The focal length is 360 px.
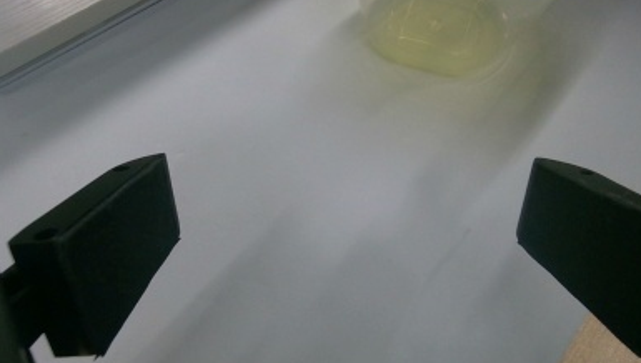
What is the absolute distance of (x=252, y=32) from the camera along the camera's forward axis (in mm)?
184

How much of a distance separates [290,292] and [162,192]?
5.9 centimetres

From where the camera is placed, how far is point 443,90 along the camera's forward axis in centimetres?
16.5

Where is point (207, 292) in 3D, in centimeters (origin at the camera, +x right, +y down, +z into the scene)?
(-3.8, 3.7, 12.2)

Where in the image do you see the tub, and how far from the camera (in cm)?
(437, 35), 18.2 cm

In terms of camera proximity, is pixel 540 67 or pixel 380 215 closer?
pixel 380 215

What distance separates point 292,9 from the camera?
19.3cm

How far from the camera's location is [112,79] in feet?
0.56

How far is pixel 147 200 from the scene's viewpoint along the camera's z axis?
0.08 meters

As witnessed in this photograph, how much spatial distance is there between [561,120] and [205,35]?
0.17 m

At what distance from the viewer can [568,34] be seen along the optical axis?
7.22 inches

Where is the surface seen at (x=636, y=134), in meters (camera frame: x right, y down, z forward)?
(0.136, -0.020, 0.153)

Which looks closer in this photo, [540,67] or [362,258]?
[362,258]

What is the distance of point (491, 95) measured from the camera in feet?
0.54

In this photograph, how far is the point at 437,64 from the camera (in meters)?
0.17

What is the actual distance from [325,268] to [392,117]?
73 mm

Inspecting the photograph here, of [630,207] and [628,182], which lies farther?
[628,182]
